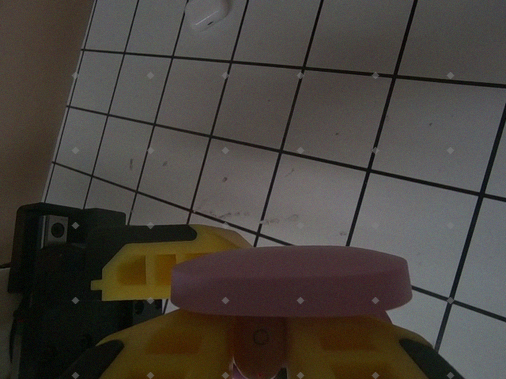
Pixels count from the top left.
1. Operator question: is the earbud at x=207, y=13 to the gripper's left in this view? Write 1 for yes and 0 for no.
1
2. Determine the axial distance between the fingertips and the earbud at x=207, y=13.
roughly 0.399 m
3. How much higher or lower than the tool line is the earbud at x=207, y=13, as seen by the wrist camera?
up 0.102 m
